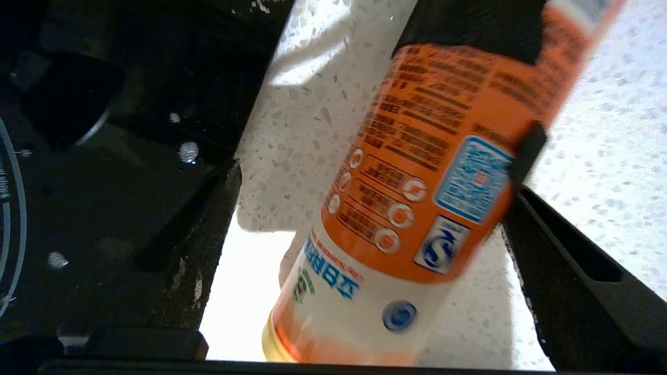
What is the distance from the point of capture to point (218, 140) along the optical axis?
0.406 feet

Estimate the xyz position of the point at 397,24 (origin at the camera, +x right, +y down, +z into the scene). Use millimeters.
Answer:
(22, -58, 117)

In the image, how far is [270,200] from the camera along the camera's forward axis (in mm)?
127

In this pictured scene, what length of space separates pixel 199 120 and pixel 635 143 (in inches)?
6.59

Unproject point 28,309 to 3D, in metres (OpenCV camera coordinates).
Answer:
(-0.118, 0.046, 0.130)

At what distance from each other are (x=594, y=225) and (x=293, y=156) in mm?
127

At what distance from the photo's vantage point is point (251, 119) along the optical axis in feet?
0.401

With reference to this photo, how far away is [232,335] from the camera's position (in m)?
0.142

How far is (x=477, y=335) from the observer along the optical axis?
5.82 inches

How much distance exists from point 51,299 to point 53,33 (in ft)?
0.320

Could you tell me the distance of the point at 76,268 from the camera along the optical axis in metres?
0.129

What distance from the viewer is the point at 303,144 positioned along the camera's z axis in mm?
124

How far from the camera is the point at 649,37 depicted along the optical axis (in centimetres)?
12.3

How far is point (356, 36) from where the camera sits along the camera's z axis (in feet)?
0.380

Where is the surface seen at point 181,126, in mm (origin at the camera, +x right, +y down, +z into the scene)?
(-55, -23, 121)

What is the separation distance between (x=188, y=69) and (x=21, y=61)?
53mm

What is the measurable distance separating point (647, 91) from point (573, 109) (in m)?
0.028
